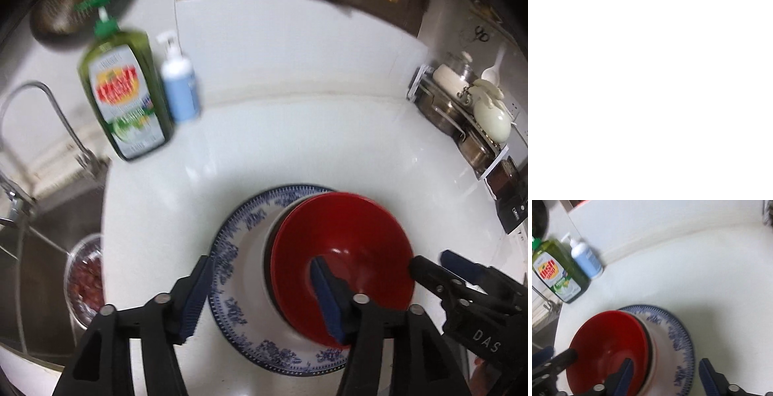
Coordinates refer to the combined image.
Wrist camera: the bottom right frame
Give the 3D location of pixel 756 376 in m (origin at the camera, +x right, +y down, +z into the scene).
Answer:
(0.152, 0.109, 0.137)

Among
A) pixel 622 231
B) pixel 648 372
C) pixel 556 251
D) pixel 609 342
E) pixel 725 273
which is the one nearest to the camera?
pixel 648 372

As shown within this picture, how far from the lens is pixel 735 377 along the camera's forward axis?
15.0 cm

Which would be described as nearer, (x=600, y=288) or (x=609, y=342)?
(x=609, y=342)

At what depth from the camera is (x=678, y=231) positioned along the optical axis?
17.48 inches

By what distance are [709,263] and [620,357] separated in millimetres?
289

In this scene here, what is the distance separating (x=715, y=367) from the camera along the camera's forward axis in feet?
0.561

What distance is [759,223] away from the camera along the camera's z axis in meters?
0.419

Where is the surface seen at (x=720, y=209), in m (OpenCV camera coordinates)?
(0.236, -0.345, 0.399)

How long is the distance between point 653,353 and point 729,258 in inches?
12.43

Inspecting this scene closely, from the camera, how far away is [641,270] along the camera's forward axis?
384 millimetres

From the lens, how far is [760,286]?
0.765 feet

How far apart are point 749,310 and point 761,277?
108mm

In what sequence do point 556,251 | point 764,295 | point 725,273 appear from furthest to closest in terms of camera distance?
1. point 556,251
2. point 725,273
3. point 764,295

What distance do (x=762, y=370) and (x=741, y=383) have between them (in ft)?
0.140

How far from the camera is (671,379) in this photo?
6.40 inches

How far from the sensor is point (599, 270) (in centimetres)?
44.4

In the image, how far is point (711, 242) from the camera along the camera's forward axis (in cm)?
38.4

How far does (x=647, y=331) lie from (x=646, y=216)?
401 mm

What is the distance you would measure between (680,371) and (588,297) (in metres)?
0.348

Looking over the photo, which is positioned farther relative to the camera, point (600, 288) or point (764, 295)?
point (600, 288)

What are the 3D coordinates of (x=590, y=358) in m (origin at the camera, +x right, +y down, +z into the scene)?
(-0.095, 0.086, 0.179)
